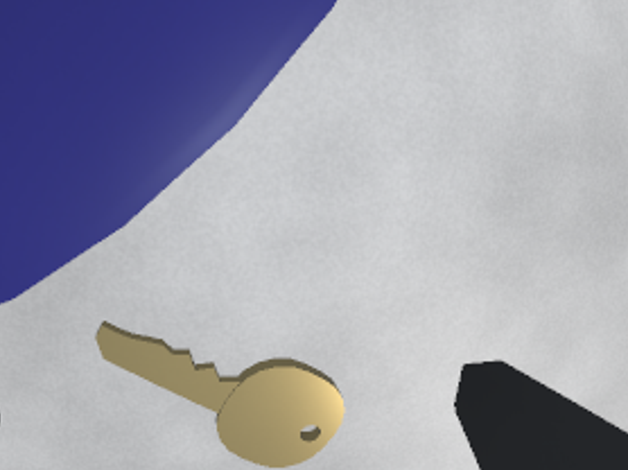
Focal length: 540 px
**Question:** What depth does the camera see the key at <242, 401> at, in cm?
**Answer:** 9

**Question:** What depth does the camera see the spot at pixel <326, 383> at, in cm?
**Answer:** 10

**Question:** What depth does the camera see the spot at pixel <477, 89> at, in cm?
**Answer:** 9

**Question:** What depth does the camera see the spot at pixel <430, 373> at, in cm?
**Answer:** 10

